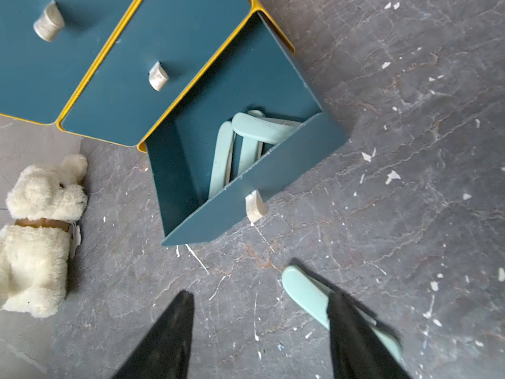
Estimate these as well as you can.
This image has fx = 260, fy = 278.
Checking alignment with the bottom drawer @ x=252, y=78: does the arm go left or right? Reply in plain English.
From what I can see, left.

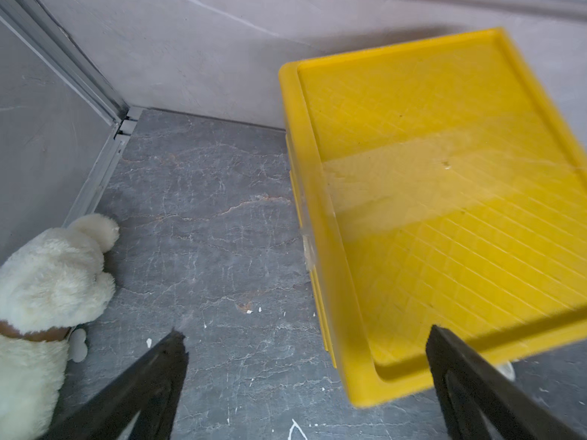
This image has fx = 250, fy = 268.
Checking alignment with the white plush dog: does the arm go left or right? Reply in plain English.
From what I can see, left.

